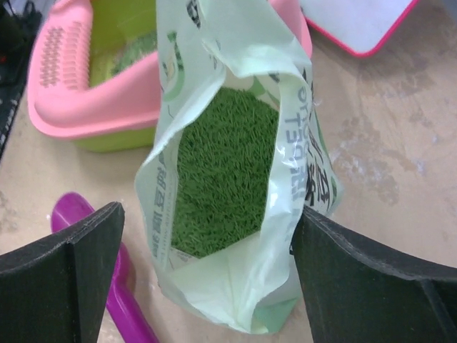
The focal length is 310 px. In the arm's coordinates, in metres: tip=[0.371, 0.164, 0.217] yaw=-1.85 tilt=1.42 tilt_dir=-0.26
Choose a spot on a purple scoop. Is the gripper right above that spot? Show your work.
Purple scoop: pixel (73, 209)
Going straight down, the gripper lands at: (233, 288)
Offset right in the image ≈ -0.172 m
Offset up in the image ≈ 0.081 m
Image right, in the arm's axes = (cos(yaw), sin(yaw)) = (cos(-1.85), sin(-1.85)) = (-0.276, -0.961)
Image up, in the arm's axes = (-sin(yaw), cos(yaw)) = (0.961, -0.276)
Move = offset right · image right + offset up · image up = -0.172 · (-0.276, -0.961) + 0.081 · (0.961, -0.276) = (0.125, 0.143) m
New position = tip + move = (0.371, 0.164) + (0.125, 0.143) = (0.496, 0.307) m
Length of the move = √(0.125² + 0.143²) = 0.190 m
Lined up (within 0.02 m)? 0.190 ≥ 0.02, so no
